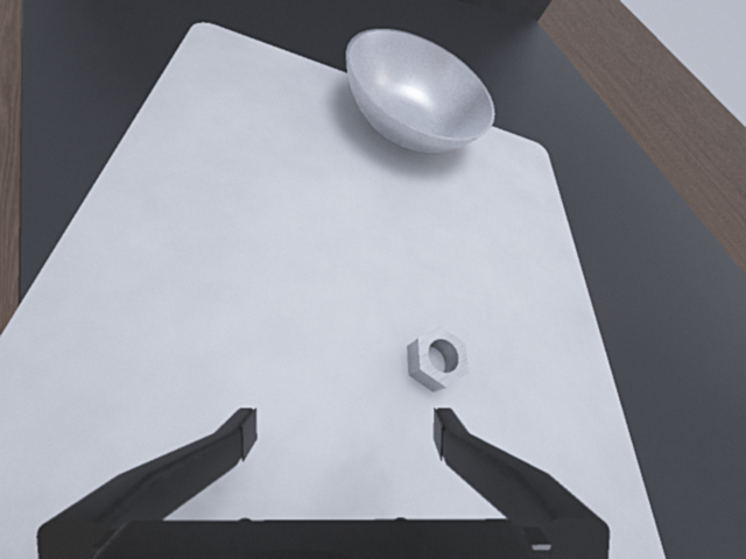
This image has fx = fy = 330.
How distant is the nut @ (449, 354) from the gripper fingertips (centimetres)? Approximately 13.0 cm
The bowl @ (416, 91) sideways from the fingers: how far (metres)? Right: 0.067 m
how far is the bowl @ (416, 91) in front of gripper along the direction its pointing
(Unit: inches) Approximately 10.8 in
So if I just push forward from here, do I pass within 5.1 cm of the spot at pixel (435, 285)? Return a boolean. False
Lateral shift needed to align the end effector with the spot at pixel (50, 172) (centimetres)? Left: 20.8 cm
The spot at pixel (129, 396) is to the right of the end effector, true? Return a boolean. False
